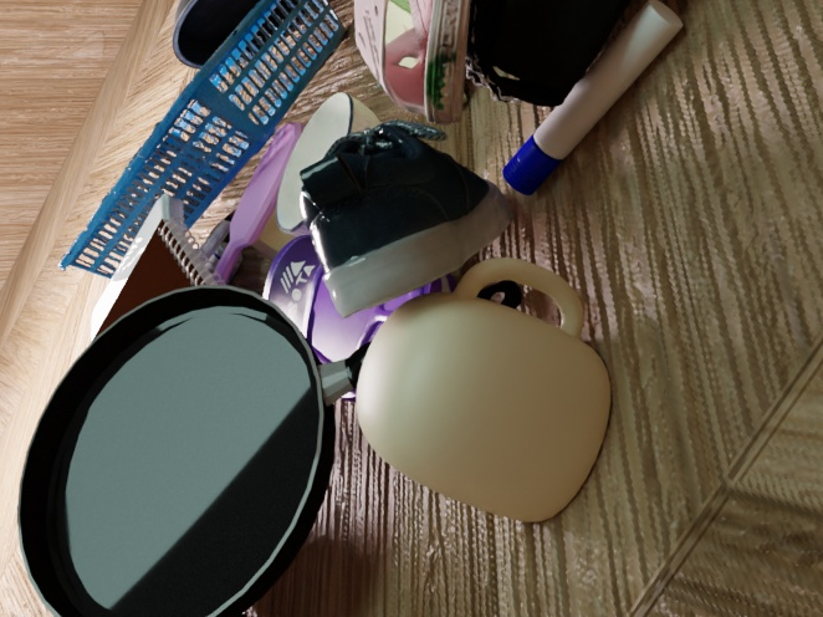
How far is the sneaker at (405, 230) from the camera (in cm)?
62.5
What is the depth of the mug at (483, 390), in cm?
55.2
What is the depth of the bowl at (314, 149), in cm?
89.1
